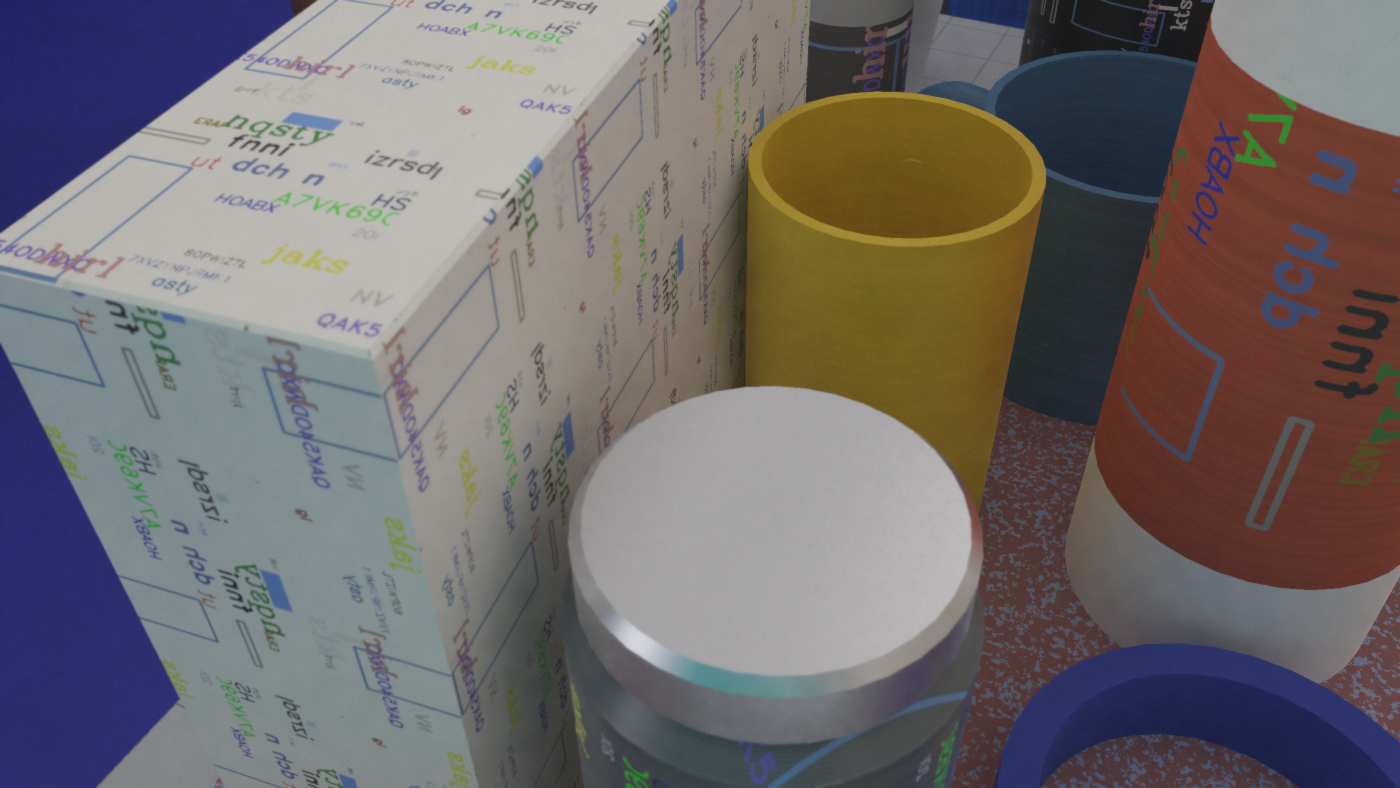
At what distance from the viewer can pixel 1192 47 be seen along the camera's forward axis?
0.394m

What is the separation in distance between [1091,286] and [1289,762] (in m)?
0.131

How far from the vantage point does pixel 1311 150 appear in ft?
0.695

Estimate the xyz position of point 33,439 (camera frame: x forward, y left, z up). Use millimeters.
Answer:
(1258, 684, -47)

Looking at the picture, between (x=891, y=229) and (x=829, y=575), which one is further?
(x=891, y=229)

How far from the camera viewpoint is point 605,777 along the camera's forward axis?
0.193 metres

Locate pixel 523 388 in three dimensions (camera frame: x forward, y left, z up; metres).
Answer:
(0.189, 0.027, 0.001)

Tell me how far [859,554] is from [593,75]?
0.283 feet

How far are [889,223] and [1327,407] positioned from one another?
12.4 cm

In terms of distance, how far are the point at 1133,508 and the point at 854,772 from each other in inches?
5.51

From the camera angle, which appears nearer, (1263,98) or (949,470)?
(949,470)

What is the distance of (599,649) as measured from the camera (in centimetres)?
17.8

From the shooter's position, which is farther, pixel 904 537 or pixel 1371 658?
pixel 1371 658

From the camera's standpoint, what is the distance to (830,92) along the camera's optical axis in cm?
42.2

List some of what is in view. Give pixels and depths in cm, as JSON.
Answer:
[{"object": "jar", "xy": [772, 599], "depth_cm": 17.1}]

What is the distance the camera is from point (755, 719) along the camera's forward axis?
16.5cm

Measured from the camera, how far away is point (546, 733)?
0.773 feet

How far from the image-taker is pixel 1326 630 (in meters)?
0.282
